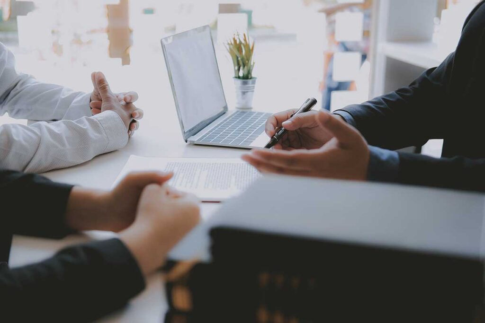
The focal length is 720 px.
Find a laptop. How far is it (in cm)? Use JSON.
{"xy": [206, 95], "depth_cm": 157.4}
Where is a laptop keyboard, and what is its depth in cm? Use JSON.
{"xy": [238, 129], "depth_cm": 152.0}
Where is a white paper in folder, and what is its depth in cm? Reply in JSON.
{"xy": [199, 175], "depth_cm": 120.5}
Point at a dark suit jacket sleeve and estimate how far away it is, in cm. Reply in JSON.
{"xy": [405, 112], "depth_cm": 153.5}
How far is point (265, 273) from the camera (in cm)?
73.7
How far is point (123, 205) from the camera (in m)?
0.970
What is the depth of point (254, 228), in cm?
73.9
